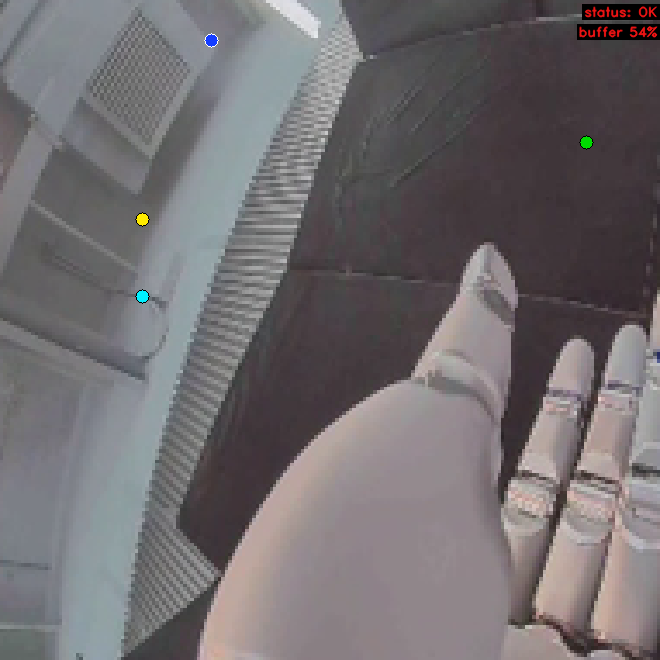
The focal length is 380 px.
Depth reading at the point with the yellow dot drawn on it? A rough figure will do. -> Somewhere near 189 cm.
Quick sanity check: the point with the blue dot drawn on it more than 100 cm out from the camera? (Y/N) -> Y
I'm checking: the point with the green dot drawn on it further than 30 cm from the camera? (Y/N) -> Y
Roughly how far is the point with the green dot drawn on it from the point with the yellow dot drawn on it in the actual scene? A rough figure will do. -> About 196 cm.
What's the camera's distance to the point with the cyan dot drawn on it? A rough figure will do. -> Estimated at 178 cm.
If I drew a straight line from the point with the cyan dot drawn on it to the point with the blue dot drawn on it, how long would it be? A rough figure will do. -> I get 124 cm.
